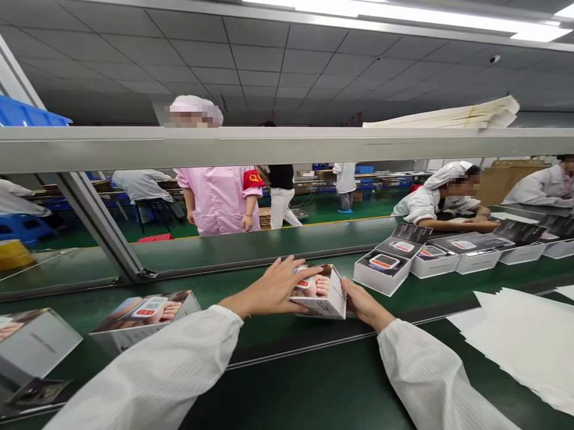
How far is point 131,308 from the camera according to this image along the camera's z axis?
0.402 metres

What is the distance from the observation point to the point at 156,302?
408 mm

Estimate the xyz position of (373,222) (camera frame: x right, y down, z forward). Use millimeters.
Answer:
(596, 71, 1212)

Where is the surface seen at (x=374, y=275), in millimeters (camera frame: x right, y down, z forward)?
(241, 218, 481)

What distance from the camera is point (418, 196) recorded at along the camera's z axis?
1003 millimetres

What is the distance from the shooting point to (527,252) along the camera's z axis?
536mm

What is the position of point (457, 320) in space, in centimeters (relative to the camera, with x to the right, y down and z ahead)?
(38.6, 31.9, 37.4)

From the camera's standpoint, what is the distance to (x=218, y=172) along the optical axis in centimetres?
113.1

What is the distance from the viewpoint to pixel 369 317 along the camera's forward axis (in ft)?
1.162

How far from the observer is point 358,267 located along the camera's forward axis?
20.33 inches

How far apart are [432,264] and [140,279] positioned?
94.0cm

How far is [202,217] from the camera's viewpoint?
1.296 meters

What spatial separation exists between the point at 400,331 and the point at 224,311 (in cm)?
29.8

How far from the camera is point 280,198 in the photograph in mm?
2069

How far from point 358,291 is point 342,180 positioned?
9.763ft
